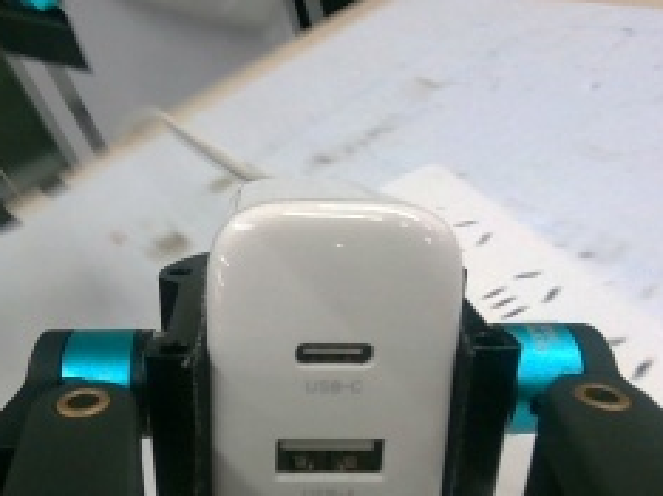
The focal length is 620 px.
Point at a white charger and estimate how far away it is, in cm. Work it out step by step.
Pixel: (335, 259)
Opposite edges: (212, 375), (449, 397)
Apparent span = sqrt((449 - 212)^2 + (397 - 375)^2) = 238 px
Actual span ≈ 3.5 cm
Depth = focal length * actual span / apparent span = 620 * 3.5 / 238 = 9.1 cm
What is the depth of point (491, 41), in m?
0.43
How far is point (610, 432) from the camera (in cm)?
7.1
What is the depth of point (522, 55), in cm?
40.4
